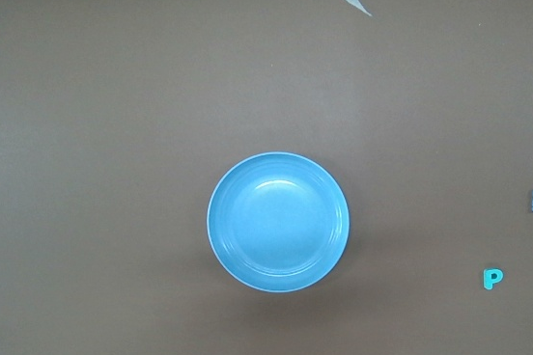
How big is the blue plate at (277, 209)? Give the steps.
Actual size ≈ 19.5 cm
Opposite edges: (208, 221), (349, 221)
Size in pixels = 349 - 208 = 141 px
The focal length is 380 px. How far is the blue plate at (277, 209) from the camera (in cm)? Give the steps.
Depth = focal length * actual size / size in pixels = 380 * 19.5 / 141 = 52.6 cm
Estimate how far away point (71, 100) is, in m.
0.509
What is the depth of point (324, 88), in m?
0.511
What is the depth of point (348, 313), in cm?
56.7
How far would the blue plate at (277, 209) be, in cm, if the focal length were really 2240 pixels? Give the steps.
Depth = focal length * actual size / size in pixels = 2240 * 19.5 / 141 = 309.8 cm
